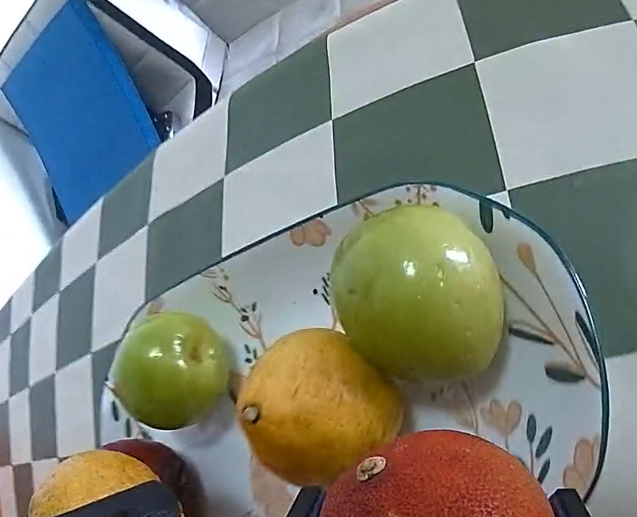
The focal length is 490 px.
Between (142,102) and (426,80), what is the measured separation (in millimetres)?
786

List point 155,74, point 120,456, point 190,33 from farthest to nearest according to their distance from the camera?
1. point 190,33
2. point 155,74
3. point 120,456

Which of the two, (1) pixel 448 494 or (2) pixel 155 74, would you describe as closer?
(1) pixel 448 494

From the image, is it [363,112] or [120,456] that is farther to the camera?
[363,112]

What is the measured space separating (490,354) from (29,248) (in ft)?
3.730

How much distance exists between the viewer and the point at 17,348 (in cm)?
48.7

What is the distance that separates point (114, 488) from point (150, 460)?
0.064 metres

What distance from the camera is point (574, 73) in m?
0.187

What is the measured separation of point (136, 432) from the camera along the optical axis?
0.896 ft

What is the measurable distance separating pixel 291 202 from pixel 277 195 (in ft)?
0.040

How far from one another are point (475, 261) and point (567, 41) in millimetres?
134

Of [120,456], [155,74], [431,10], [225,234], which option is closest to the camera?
[120,456]

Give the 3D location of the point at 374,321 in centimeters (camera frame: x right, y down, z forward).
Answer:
(1.7, 1.9, 14.6)

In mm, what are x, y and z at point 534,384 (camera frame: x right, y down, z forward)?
(72, 41, 149)

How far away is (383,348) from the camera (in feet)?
0.482

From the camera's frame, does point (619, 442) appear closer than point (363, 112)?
Yes

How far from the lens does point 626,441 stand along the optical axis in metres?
0.134

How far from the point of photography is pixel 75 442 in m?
0.351

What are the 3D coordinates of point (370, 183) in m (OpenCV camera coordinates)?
(0.023, -0.036, 0.233)

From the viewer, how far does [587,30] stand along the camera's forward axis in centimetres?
19.0

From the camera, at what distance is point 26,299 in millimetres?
493

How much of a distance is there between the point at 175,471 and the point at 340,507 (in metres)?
0.162

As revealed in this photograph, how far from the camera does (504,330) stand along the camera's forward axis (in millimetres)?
164
